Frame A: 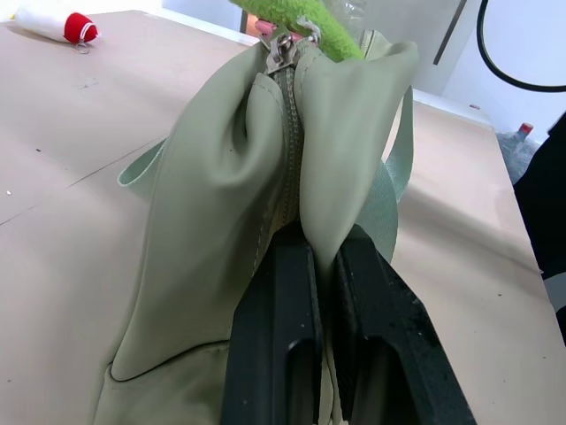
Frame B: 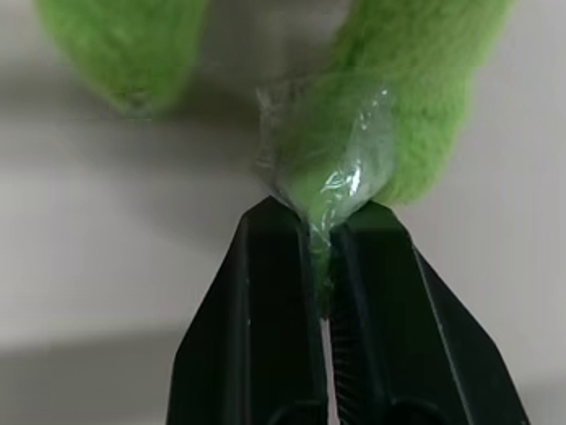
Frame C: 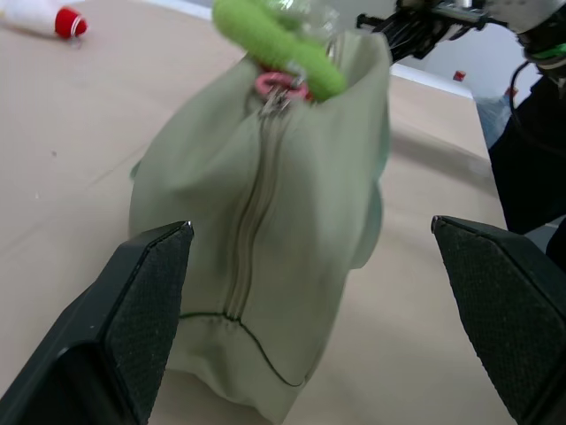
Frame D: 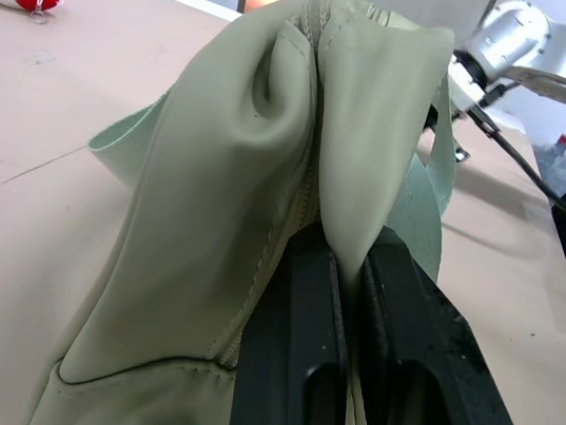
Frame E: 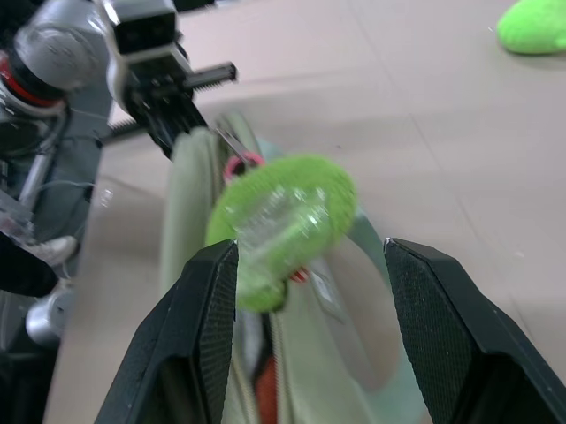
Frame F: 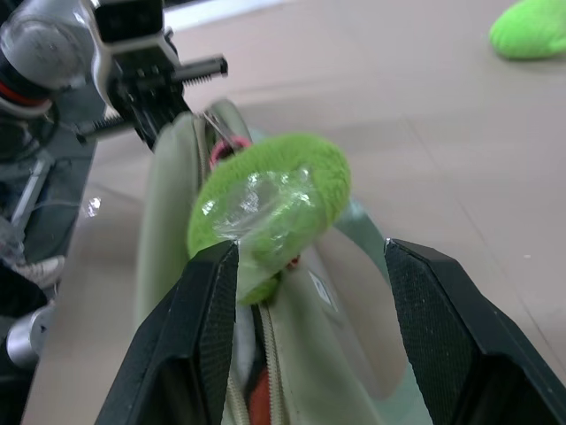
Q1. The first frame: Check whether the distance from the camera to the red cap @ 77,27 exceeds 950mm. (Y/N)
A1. N.

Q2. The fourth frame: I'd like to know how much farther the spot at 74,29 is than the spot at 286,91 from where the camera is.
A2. 417mm.

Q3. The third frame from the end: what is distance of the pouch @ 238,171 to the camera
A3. 81mm.

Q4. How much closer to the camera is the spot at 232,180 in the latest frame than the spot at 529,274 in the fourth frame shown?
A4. 201mm.

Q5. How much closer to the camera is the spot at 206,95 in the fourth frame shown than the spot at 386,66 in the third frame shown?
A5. 103mm.

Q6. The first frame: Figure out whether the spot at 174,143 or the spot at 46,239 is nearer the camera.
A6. The spot at 174,143.

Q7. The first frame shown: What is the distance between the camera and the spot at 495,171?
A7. 493mm.

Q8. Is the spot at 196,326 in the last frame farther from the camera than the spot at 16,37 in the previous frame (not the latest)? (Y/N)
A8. N.

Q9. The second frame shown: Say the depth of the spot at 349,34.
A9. 83mm.

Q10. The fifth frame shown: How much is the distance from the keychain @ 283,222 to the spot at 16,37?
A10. 311mm.

